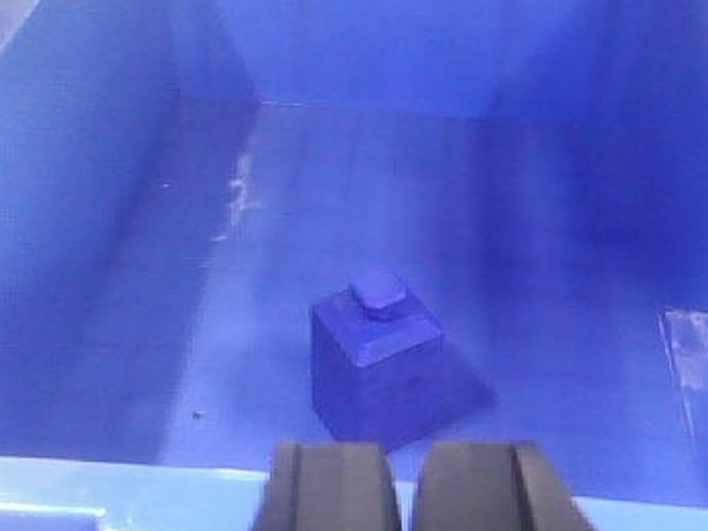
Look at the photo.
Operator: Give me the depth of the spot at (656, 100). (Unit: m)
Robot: Approx. 0.604 m
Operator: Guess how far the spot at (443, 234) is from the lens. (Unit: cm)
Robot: Approx. 59.7 cm
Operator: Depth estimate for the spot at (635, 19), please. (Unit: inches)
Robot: Approx. 25.4 in
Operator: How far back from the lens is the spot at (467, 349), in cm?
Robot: Approx. 51.8 cm
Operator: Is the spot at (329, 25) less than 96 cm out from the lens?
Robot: Yes
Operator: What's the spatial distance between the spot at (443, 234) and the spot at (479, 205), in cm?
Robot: Approx. 3.8 cm
